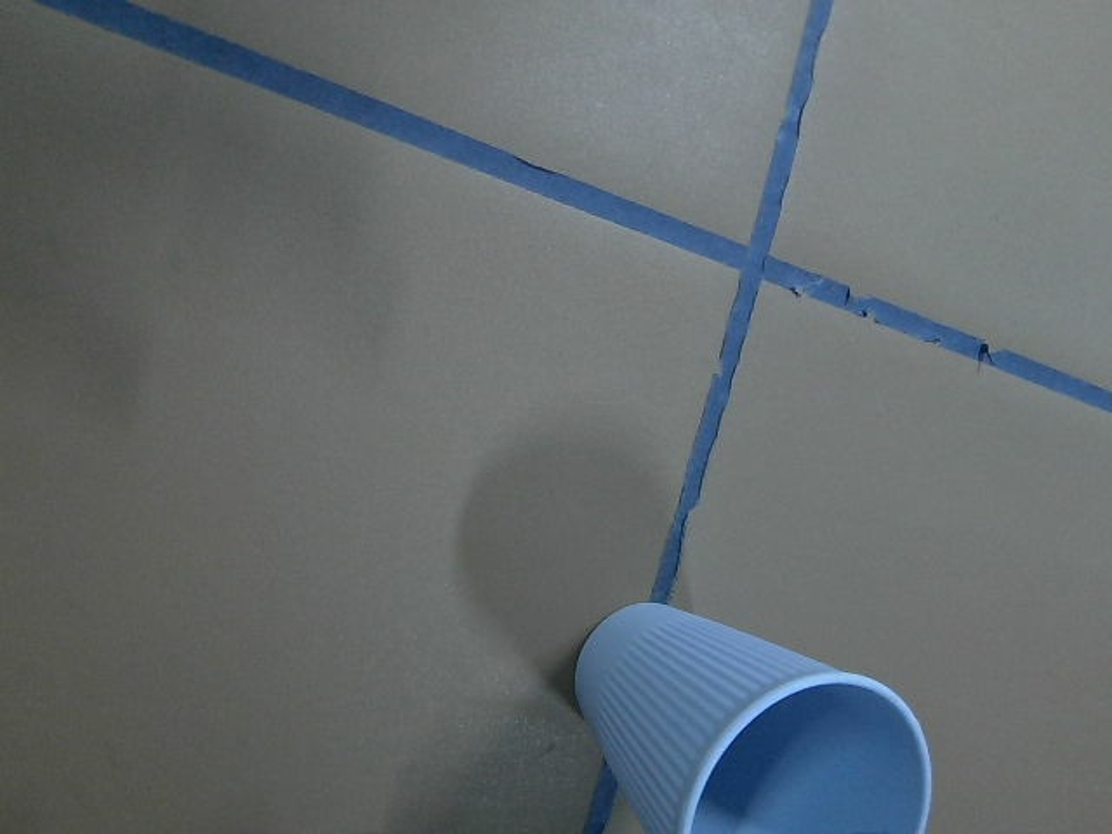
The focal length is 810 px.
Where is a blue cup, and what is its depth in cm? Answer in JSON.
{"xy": [732, 734], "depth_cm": 20.8}
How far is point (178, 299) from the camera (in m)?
0.250
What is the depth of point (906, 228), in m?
0.342
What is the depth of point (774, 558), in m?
0.334
